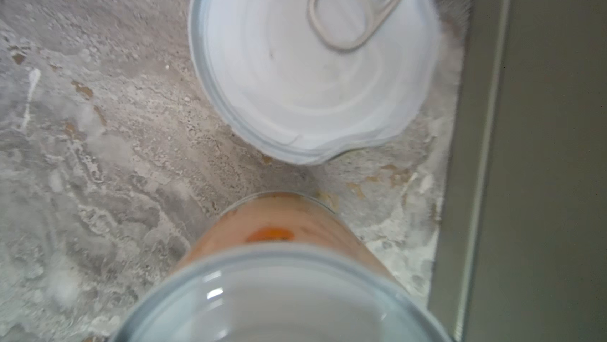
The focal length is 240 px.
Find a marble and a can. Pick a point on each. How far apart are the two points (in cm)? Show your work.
Marble: pixel (95, 164), depth ≈ 12.3 cm
Can: pixel (314, 19), depth ≈ 7.2 cm
Gap across the image ≈ 11.3 cm
Depth gap = 12.3 - 7.2 = 5.1 cm
Total distance = sqrt(gap across the image^2 + depth gap^2) = sqrt(11.3^2 + 5.1^2) = 12.4 cm
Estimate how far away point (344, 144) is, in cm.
7.4
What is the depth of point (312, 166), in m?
0.133
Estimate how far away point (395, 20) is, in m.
0.075
